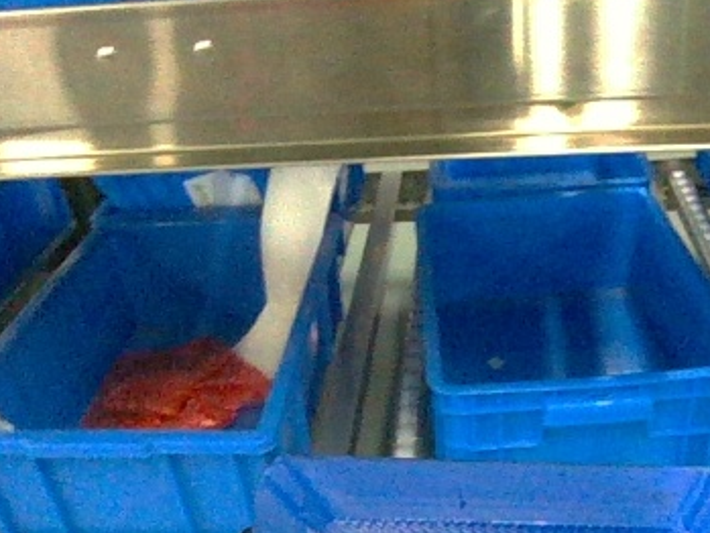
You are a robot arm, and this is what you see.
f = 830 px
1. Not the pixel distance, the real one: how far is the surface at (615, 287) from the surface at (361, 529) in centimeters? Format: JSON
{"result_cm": 118.4}
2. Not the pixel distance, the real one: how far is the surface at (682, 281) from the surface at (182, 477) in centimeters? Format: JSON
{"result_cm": 61.3}
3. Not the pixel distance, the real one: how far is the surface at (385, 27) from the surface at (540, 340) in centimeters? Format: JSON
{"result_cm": 73.0}
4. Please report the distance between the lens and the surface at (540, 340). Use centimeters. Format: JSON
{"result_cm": 111.0}
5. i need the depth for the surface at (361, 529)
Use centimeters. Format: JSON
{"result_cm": 6.4}
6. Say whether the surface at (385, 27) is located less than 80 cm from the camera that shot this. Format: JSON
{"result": true}
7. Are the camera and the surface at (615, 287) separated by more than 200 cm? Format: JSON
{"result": false}
